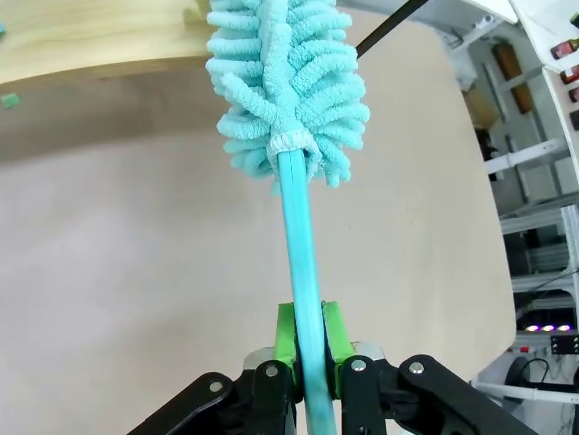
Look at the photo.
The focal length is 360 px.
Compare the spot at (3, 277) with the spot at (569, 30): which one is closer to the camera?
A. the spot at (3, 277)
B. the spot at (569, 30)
A.
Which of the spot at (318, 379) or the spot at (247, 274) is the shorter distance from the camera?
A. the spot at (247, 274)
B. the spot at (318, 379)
B.
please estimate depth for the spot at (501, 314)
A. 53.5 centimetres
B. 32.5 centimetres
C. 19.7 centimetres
A.
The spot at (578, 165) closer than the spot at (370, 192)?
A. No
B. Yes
A.
